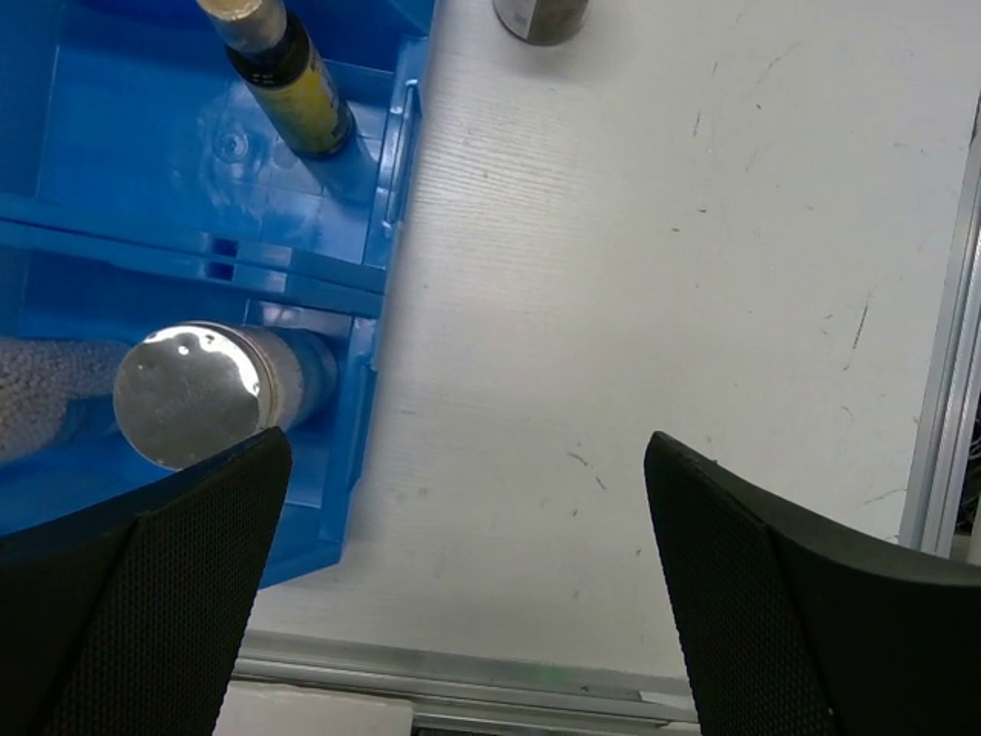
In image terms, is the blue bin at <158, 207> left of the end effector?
yes
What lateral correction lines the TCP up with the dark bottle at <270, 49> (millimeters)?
For the dark bottle at <270, 49>: 87 millimeters to the left.
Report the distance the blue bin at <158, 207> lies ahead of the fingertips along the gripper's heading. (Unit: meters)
0.230 meters ahead.
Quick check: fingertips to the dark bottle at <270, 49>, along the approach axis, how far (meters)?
Roughly 0.180 meters.
